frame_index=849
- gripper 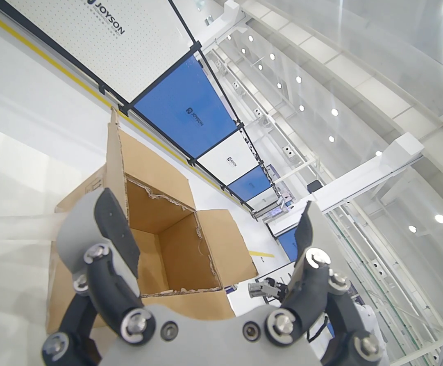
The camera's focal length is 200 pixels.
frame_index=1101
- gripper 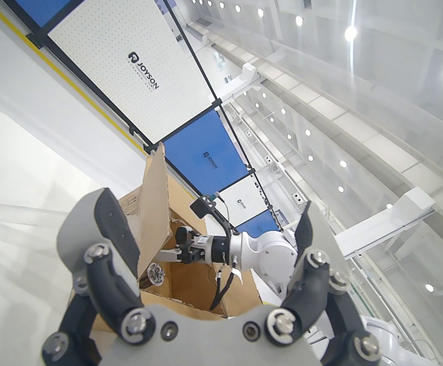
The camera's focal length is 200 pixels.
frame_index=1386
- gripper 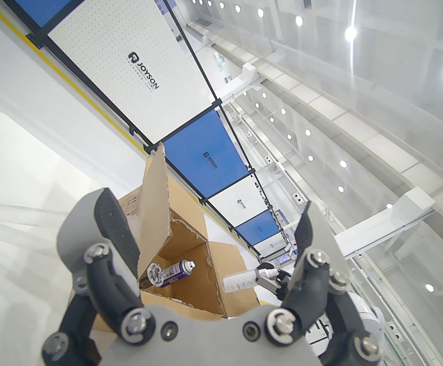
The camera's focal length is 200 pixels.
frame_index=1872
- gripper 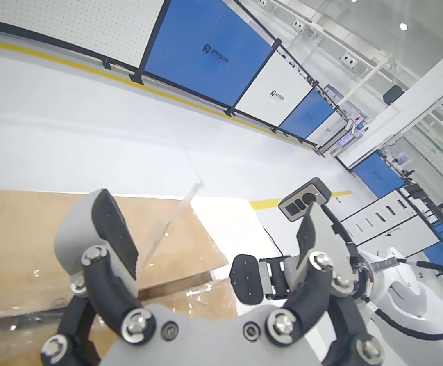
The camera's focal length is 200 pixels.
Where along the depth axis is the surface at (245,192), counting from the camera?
about 2.00 meters
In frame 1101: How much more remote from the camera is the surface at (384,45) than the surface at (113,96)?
about 1.82 meters
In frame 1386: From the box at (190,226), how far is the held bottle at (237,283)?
about 0.20 meters
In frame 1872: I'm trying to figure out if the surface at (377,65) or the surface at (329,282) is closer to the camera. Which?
the surface at (329,282)
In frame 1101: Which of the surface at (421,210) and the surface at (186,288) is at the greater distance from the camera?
the surface at (421,210)
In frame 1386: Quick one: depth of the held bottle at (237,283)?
about 0.46 meters
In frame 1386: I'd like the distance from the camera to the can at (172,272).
about 0.52 meters
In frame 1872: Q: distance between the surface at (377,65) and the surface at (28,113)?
about 6.89 meters
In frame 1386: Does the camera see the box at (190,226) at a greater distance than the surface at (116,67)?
no
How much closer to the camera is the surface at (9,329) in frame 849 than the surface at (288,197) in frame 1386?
6.80 meters
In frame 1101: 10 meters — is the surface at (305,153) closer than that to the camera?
yes
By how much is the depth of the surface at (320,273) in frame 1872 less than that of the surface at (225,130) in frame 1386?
2.82 meters
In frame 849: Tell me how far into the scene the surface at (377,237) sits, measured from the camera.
about 6.21 meters
